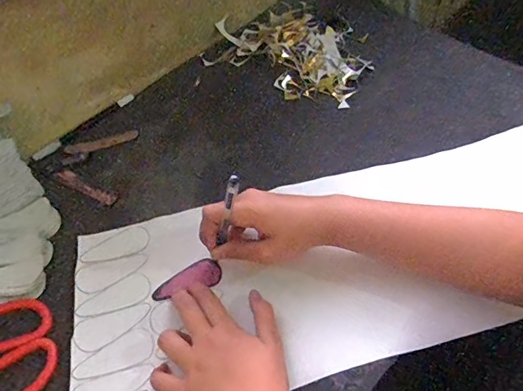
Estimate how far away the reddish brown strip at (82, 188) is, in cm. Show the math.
Endpoints: (56, 172), (114, 203)
True span ~ 7.7 cm
Span in the image = sqrt((114 - 56)**2 + (203 - 172)**2) = 66 px
Focal length ~ 430 px
Depth = focal length * true span / span in the image = 430 * 7.7 / 66 = 50.2 cm
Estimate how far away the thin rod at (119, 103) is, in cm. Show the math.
Endpoints: (32, 159), (134, 94)
True span ~ 15.6 cm
Span in the image = sqrt((134 - 32)**2 + (159 - 94)**2) = 121 px
Depth = focal length * true span / span in the image = 430 * 15.6 / 121 = 55.4 cm
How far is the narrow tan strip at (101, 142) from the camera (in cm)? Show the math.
Endpoints: (64, 152), (139, 134)
True span ~ 9.7 cm
Span in the image = sqrt((139 - 64)**2 + (152 - 134)**2) = 77 px
Depth = focal length * true span / span in the image = 430 * 9.7 / 77 = 54.2 cm
